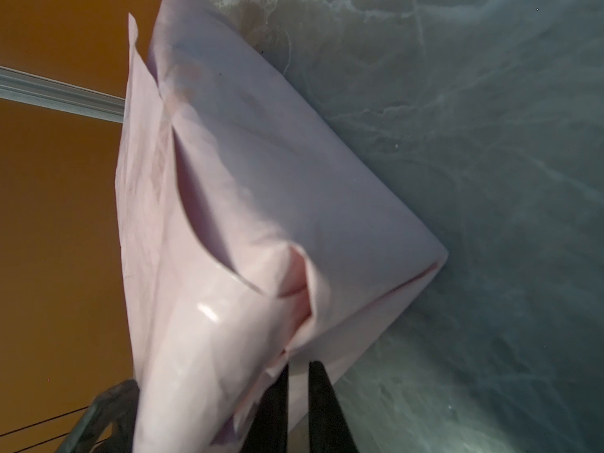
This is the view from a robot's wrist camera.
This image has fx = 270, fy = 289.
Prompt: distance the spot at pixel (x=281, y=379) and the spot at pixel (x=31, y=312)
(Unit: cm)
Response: 68.7 centimetres

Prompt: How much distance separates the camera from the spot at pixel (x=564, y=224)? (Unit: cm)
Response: 7.5 centimetres

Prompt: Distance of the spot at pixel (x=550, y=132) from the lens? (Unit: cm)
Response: 7.7 centimetres

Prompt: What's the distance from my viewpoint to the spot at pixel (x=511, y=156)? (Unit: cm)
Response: 8.4 centimetres

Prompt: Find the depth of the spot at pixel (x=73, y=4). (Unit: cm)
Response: 40.0 centimetres

